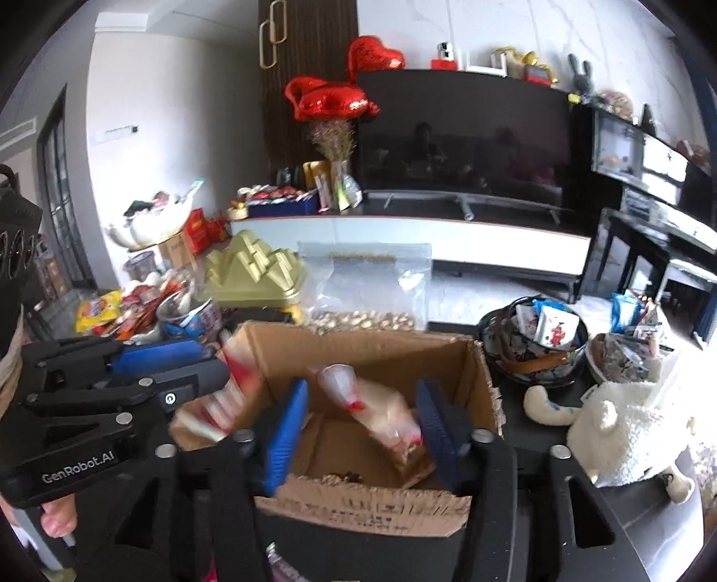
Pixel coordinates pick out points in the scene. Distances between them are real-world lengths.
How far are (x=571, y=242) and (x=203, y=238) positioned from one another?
9.063 feet

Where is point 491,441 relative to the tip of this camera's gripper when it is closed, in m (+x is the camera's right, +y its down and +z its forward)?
(0.040, 0.006, -0.056)

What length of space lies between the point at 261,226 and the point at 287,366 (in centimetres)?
129.6

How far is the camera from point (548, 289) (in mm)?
1332

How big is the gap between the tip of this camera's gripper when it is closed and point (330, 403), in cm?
20.1

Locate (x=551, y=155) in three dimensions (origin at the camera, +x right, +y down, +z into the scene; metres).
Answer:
(1.018, -0.829, 1.062)

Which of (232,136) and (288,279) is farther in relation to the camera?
(232,136)

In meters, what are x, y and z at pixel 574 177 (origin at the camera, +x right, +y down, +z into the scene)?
(1.191, -0.737, 1.080)

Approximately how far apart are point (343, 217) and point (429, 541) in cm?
128.2

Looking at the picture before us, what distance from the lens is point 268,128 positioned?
1.420 metres

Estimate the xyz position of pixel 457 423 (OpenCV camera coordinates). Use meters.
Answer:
(0.033, 0.040, 0.087)

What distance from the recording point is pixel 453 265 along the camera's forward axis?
1288 mm

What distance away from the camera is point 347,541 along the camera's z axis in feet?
0.670

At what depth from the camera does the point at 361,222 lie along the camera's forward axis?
126.7cm

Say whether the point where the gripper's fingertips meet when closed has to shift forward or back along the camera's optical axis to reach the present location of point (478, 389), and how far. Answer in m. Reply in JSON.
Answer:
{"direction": "forward", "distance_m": 0.080}

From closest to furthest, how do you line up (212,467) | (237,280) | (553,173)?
(212,467) < (237,280) < (553,173)

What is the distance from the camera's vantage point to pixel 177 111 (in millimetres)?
1592

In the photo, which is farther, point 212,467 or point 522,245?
point 522,245

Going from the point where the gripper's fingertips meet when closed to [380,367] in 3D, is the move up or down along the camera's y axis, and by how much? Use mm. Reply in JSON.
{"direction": "down", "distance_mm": 22}

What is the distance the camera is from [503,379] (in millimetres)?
371

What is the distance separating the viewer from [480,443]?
7.4cm

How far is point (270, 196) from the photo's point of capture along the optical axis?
4.456 ft

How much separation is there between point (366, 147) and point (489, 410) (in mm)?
1478

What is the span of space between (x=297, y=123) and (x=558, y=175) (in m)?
1.543

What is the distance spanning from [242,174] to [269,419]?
343.9cm

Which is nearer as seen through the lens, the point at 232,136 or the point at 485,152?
the point at 485,152

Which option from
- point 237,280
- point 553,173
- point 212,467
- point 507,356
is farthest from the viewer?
point 553,173
